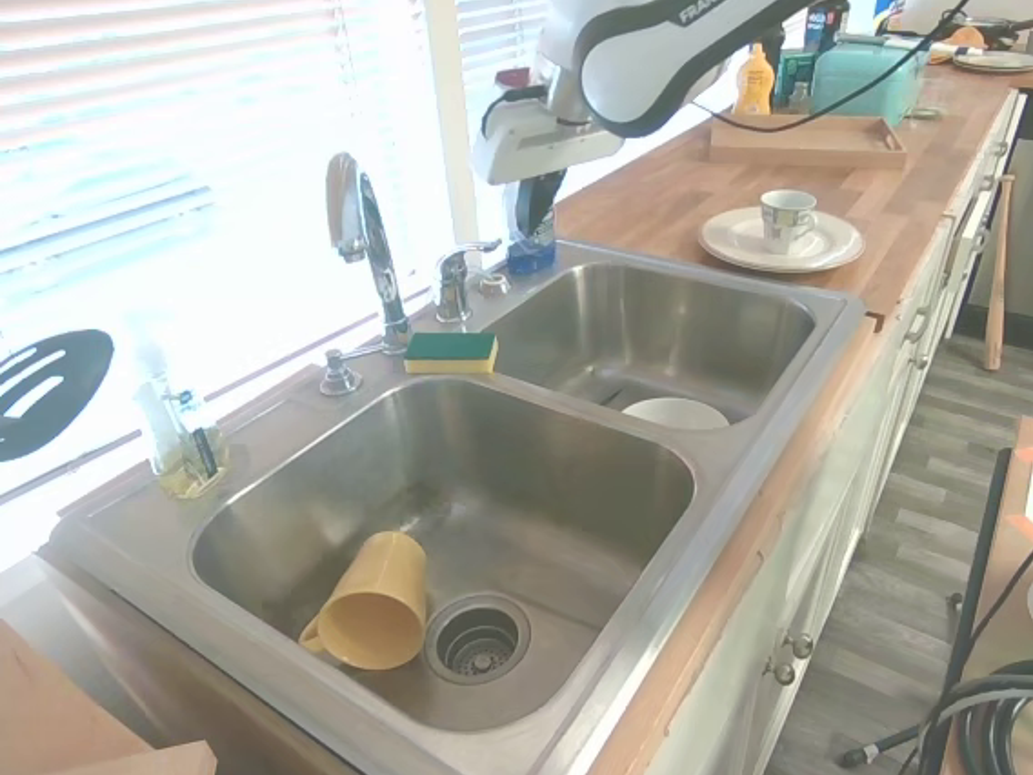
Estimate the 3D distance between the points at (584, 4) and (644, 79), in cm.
12.9
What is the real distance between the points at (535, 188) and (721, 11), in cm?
31.6
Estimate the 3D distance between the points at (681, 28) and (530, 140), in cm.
22.5
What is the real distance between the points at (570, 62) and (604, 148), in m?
0.15
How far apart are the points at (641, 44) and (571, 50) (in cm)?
13.7
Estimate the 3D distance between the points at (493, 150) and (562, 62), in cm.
10.2
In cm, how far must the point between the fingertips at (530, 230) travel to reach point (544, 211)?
3.6
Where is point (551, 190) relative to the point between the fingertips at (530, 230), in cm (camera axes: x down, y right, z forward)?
-3.5, 2.8, -4.7
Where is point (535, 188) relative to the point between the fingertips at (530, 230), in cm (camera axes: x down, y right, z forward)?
-3.2, 1.1, -6.6
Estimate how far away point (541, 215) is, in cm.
82.8
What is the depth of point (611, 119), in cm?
58.3
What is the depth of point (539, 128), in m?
0.71
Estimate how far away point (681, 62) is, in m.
0.54
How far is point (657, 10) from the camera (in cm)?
53.1
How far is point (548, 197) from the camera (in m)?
0.81
